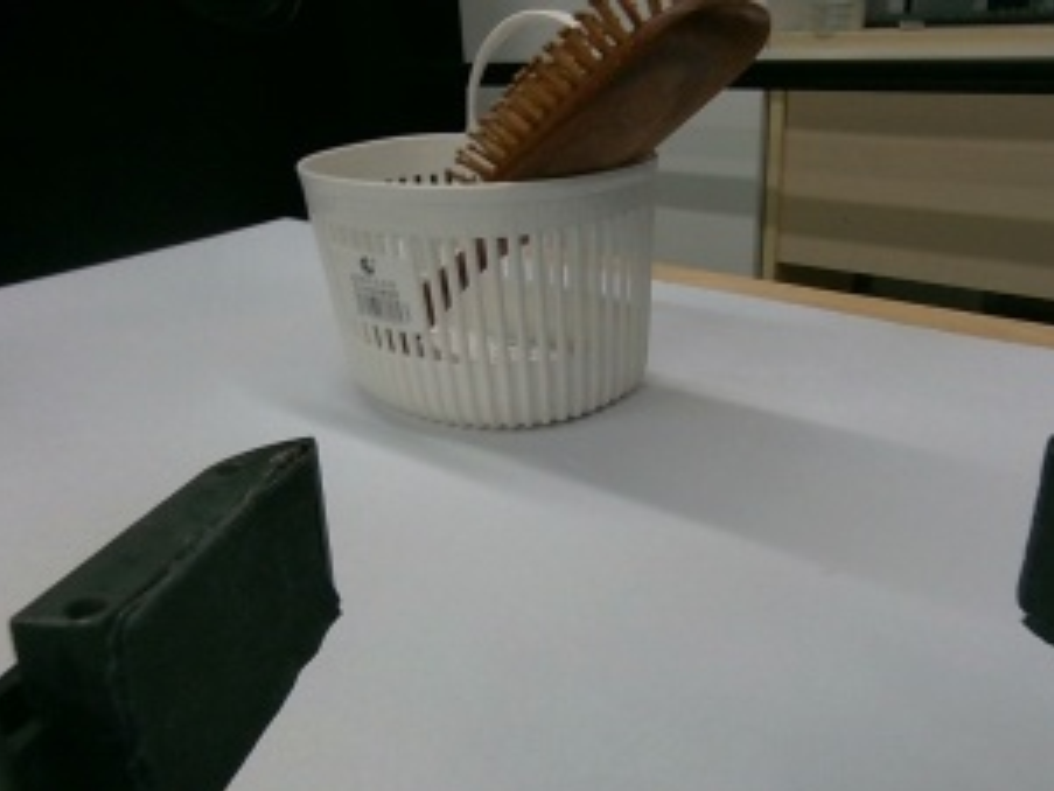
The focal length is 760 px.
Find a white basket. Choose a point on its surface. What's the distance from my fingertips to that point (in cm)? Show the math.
Where the fingertips would meet: pixel (667, 463), depth: about 11.2 cm
White basket: pixel (488, 274), depth: about 28.2 cm
Forward = object depth - fingertip depth = 28.2 - 11.2 = 17.0 cm
Right of the fingertips: about -5.3 cm
Down from the fingertips: about -6.0 cm
Total distance = sqrt(forward^2 + right^2 + down^2) = sqrt(17.0^2 + (-5.3)^2 + (-6.0)^2) = 18.8 cm
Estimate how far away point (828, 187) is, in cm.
142.3
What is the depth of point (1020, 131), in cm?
121.5
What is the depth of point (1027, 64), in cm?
91.8
